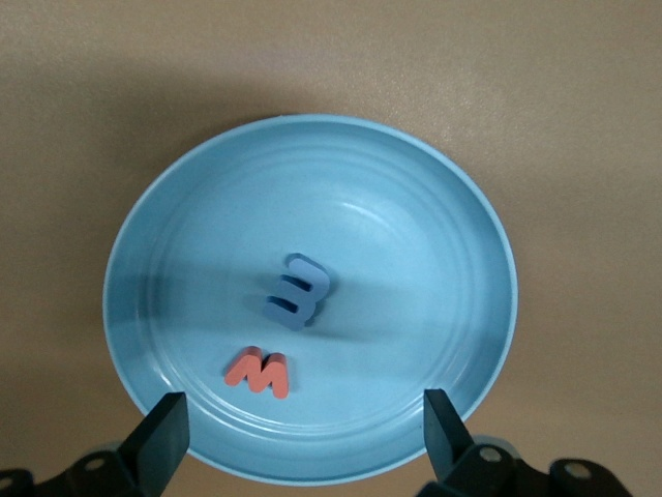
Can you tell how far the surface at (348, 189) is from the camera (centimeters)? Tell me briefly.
Roughly 19.3 cm from the viewpoint.
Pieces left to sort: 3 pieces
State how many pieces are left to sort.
There are 3 pieces left to sort.
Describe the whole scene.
A round light blue plate sits on a plain tan surface. On the plate are two small letter-shaped pieces, one blue and one reddish-orange. Two black gripper fingers reach in from the bottom edge of the view.
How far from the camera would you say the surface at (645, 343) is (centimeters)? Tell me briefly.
About 23.5 cm from the camera.
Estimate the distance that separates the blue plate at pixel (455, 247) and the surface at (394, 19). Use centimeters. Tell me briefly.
About 11.0 cm.
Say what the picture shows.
The picture shows a blue and a reddish-orange letter-shaped piece lying on a light blue plate, with a black gripper at the bottom of the view.
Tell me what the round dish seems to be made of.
Probably plastic.
